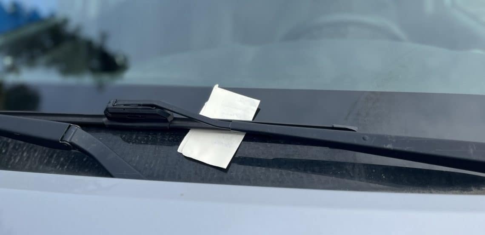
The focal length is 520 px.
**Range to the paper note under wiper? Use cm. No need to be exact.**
about 73 cm

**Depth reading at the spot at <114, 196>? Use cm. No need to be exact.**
about 65 cm

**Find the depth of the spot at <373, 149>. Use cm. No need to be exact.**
about 68 cm

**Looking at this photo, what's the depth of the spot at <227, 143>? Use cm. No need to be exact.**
about 73 cm

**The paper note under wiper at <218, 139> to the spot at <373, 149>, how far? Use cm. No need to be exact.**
about 21 cm

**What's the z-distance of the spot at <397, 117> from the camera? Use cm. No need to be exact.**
about 73 cm

